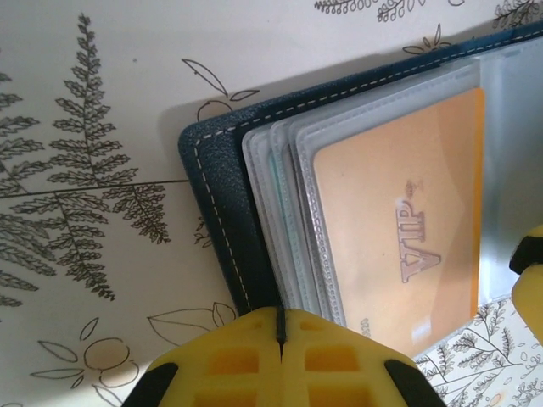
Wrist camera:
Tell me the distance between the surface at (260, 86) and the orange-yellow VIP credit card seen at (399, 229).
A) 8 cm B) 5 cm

B) 5 cm

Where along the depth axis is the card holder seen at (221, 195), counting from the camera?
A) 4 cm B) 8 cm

B) 8 cm

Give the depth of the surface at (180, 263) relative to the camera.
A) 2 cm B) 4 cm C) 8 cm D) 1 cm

C) 8 cm

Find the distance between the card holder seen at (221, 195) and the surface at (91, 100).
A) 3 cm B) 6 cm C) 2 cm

A) 3 cm

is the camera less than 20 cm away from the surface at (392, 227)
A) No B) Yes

B) Yes

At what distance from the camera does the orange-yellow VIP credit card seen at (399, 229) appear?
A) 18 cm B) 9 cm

B) 9 cm

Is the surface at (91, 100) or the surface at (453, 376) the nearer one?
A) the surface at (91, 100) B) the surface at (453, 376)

A) the surface at (91, 100)

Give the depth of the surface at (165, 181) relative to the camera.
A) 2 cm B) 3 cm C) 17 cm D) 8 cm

D) 8 cm

